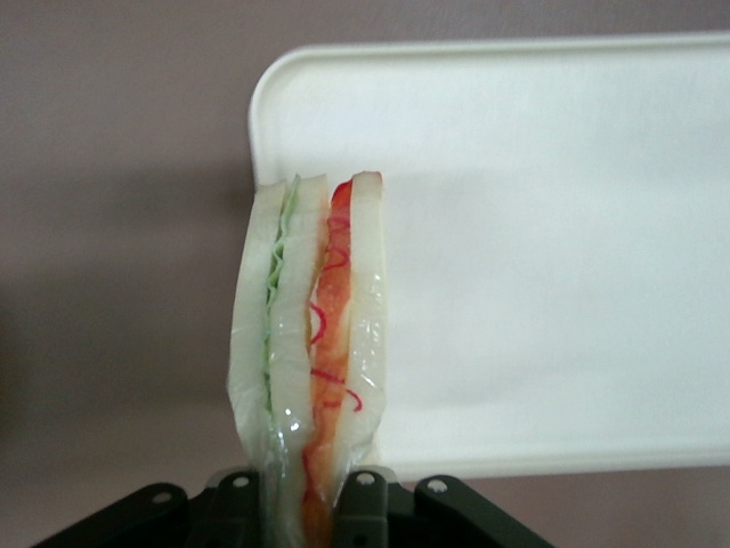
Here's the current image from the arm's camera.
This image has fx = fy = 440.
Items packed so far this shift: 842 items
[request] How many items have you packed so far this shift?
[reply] 842 items
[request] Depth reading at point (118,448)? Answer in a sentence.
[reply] It's about 30.9 centimeters away.
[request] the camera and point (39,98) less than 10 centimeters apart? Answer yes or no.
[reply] No.
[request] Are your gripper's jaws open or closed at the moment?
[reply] Closed around something
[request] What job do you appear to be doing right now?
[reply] I seem to be moving a wrapped sandwich to or from a white tray.
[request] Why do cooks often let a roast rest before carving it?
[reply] Resting helps the meat hold on to its juices when it is cut.
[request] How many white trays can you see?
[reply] Just one
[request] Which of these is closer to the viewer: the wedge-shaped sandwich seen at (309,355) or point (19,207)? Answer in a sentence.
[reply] That's the wedge-shaped sandwich seen at (309,355).
